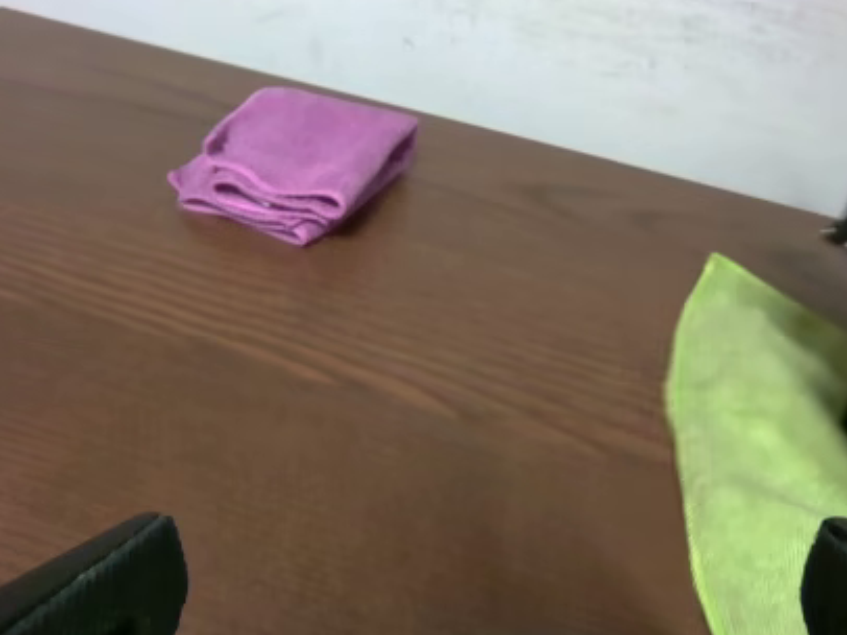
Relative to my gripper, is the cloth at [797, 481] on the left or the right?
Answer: It's right for the cloth at [797, 481].
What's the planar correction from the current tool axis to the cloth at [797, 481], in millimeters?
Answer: Move 148 mm right and 142 mm down.
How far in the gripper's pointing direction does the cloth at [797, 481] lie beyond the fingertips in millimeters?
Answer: Approx. 184 mm.
